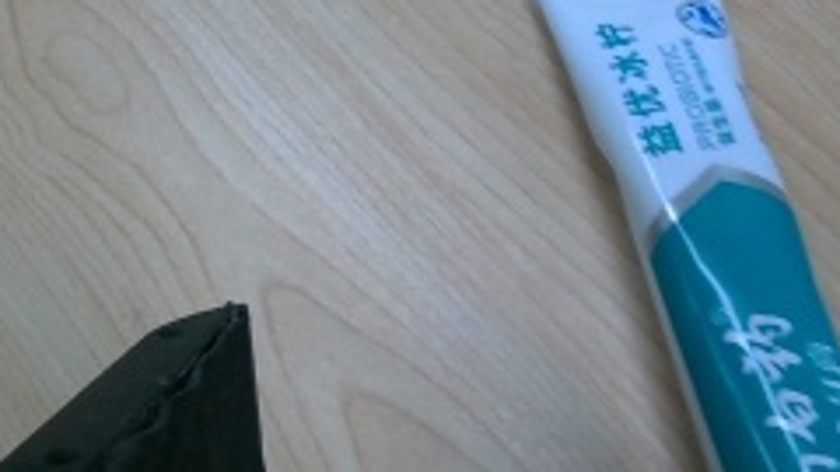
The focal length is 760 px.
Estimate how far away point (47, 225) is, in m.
0.157
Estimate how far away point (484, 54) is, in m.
0.181
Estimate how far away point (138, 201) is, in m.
0.161
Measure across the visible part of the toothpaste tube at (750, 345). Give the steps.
Actual size ≈ 2.8 cm
Edge pixels: (683, 369), (825, 319)
Apparent size = √((825 - 683)² + (369 - 319)²) = 151 px
